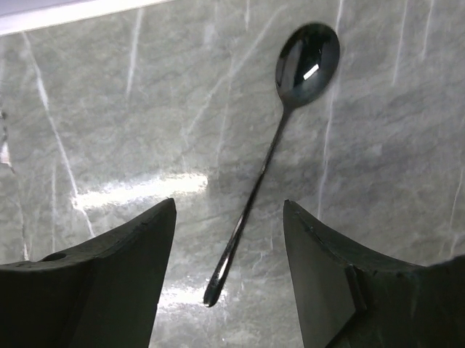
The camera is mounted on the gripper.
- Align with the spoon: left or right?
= right
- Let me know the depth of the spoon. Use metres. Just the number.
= 0.183
